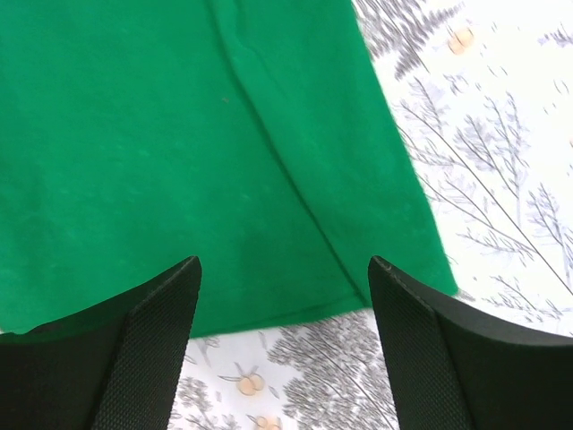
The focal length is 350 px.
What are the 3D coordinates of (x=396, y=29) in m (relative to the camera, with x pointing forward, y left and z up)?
(0.178, -0.056, 0.097)

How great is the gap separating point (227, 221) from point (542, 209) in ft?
0.535

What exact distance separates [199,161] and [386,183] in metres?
0.099

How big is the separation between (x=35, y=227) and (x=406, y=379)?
0.206 metres

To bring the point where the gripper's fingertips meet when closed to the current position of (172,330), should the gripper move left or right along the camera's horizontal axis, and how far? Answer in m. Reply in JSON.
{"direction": "left", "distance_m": 0.036}

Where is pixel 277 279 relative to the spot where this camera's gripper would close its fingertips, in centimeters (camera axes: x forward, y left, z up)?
(4.0, 0.3, -1.3)

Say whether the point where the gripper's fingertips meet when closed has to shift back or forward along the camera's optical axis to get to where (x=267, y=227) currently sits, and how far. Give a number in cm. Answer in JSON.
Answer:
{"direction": "forward", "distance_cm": 3.9}

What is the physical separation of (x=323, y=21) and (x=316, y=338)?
166mm

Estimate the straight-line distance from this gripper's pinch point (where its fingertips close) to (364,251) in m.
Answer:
0.053

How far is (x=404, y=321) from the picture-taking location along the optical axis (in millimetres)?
105

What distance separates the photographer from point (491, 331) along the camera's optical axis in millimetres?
72

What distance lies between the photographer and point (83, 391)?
6.6cm

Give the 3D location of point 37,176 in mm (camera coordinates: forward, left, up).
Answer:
(196, 141, 24)

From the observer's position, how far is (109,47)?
18.8 centimetres

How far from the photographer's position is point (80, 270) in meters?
0.198

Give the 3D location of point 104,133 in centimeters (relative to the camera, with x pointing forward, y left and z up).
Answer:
(19.2, 10.0, 4.7)

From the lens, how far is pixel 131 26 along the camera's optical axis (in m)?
0.186

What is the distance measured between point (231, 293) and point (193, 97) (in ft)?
0.352

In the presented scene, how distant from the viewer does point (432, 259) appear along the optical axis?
18.1cm

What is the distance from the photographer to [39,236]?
0.198m

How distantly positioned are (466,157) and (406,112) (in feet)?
0.126

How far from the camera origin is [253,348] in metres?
0.196
